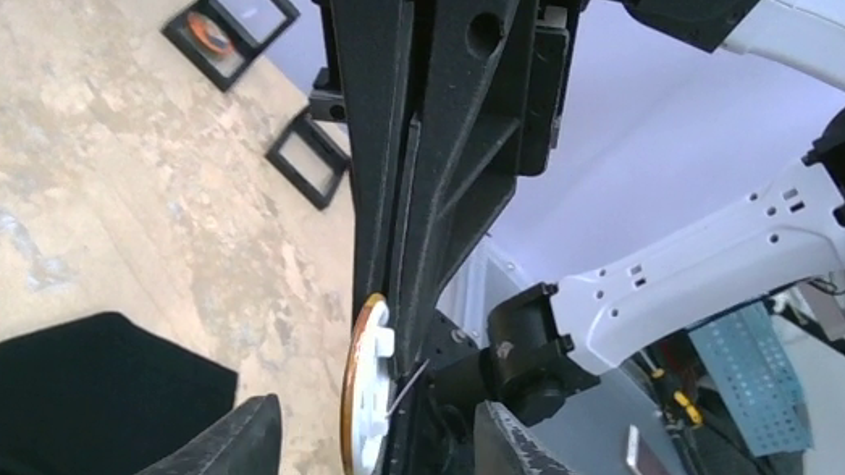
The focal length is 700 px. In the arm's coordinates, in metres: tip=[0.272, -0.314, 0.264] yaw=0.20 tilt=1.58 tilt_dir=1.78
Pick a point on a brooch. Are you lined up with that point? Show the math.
Brooch: at (365, 391)
Spot straight below the gripper: (372, 414)
Gap right in the image ≈ -0.003 m
Gap up in the image ≈ 0.004 m
Image right, in the arm's axes = (cos(yaw), sin(yaw)) = (cos(0.20), sin(0.20)) = (0.980, 0.199)
Image up, in the arm's axes = (-sin(yaw), cos(yaw)) = (-0.199, 0.980)
Move = gap right × image right + gap up × image up = -0.003 × (0.980, 0.199) + 0.004 × (-0.199, 0.980) = (-0.004, 0.003) m
Target = tip + move = (0.272, -0.314) + (-0.004, 0.003) = (0.268, -0.311) m
Length of the move = √((-0.004)² + 0.003²) = 0.005 m
Lined up (within 0.02 m)? 0.005 < 0.02, so yes
